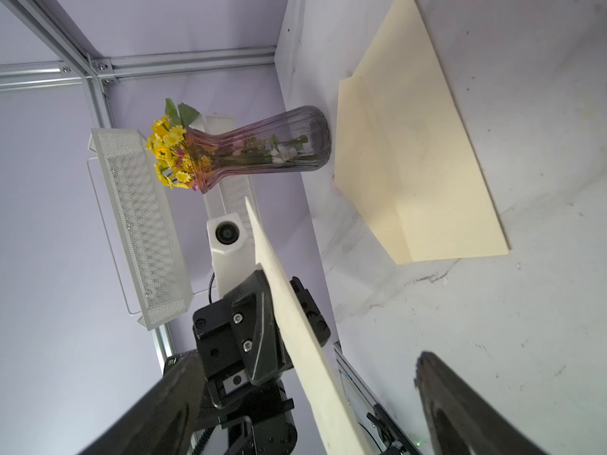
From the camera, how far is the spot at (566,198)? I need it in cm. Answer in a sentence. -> It's about 14.4 cm away.
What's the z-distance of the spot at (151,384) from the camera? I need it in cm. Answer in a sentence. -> I'd estimate 59.2 cm.
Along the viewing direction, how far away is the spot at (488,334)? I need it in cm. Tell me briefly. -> About 21.8 cm.
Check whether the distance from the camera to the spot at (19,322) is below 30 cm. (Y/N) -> N
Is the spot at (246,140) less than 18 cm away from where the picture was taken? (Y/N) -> N
